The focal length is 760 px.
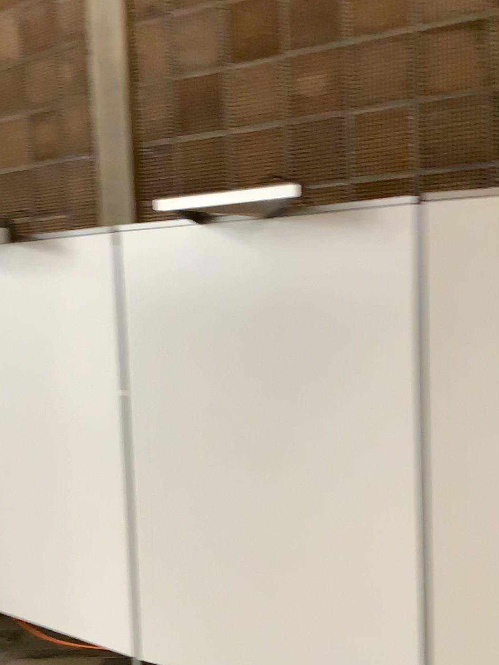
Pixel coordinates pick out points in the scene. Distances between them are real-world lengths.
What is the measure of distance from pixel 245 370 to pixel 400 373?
0.58m

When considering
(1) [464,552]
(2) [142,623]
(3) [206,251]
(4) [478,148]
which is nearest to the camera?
(1) [464,552]

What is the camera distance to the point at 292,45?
299 centimetres

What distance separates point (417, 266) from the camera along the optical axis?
2513 millimetres

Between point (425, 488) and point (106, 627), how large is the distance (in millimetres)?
1610

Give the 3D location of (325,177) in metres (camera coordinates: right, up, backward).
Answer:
(0.29, 0.60, -2.97)

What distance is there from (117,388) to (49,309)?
515mm

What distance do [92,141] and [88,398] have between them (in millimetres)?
1192

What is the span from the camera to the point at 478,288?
245 centimetres

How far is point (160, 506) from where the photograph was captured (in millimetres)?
3058

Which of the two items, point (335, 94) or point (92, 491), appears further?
point (92, 491)

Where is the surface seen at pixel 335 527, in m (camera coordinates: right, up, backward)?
(0.31, -0.70, -2.70)

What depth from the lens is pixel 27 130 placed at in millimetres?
3735

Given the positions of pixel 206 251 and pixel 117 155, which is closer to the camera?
pixel 206 251

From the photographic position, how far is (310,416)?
271 cm

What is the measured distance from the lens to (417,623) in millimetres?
2572

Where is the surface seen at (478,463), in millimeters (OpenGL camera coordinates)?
(742, -424, -2480)

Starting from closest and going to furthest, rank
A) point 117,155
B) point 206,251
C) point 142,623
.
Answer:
point 206,251 < point 142,623 < point 117,155

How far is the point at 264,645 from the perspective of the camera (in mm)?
2871

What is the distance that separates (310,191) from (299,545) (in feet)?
4.35

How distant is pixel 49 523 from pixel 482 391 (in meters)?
2.04

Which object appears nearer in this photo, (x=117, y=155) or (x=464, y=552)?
(x=464, y=552)

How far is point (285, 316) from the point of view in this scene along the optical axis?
273cm
